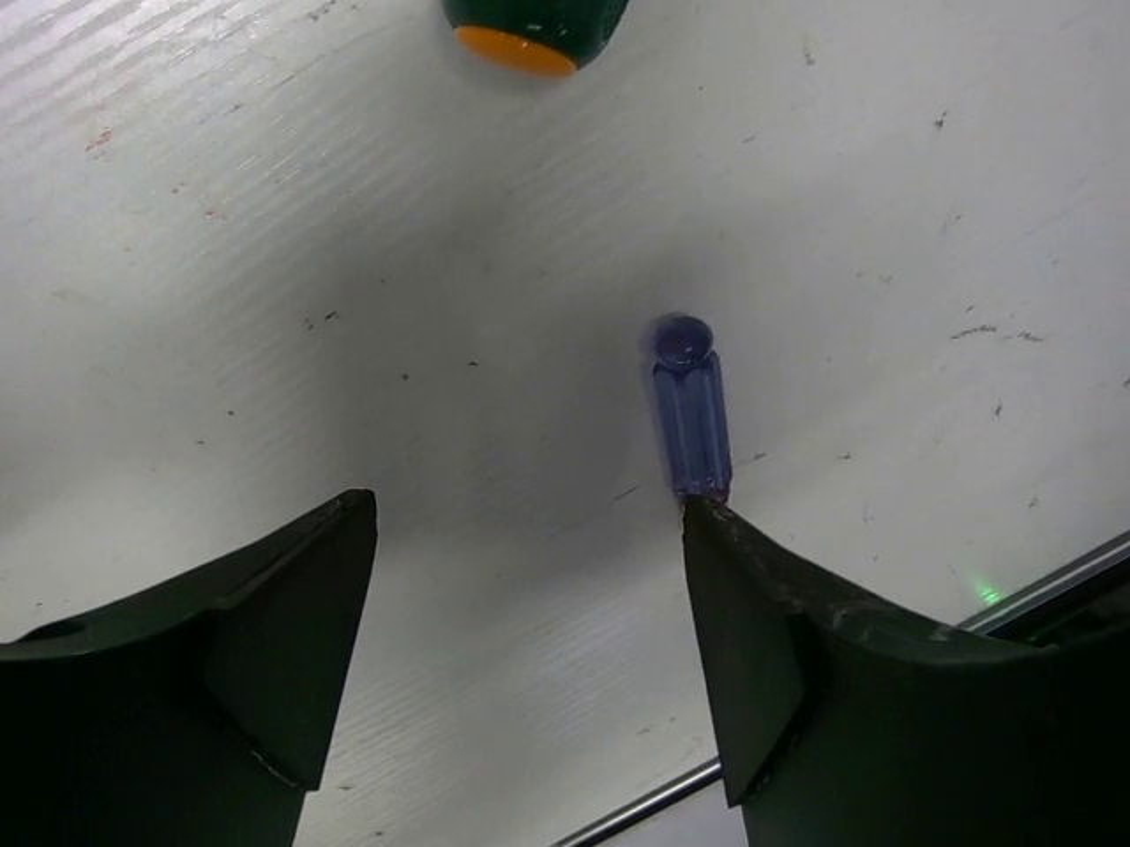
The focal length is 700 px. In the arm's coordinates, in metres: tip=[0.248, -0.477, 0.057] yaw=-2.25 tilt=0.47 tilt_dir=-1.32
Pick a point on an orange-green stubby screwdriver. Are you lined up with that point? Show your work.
Orange-green stubby screwdriver: at (539, 36)
Spot straight below the gripper: (490, 426)
Gap right in the picture ≈ 0.005 m
Gap up in the picture ≈ 0.089 m
Picture right, in the arm's axes = (cos(yaw), sin(yaw)) = (cos(-2.25), sin(-2.25)) = (-0.628, -0.778)
Picture up, in the arm's axes = (-sin(yaw), cos(yaw)) = (0.778, -0.628)
Move = gap right * picture right + gap up * picture up = 0.005 * (-0.628, -0.778) + 0.089 * (0.778, -0.628) = (0.066, -0.060) m
New position = tip + move = (0.248, -0.477) + (0.066, -0.060) = (0.314, -0.537) m
Distance to move = sqrt(0.066^2 + (-0.060)^2) = 0.089 m
Lined up (within 0.02 m)? 0.089 >= 0.02, so no
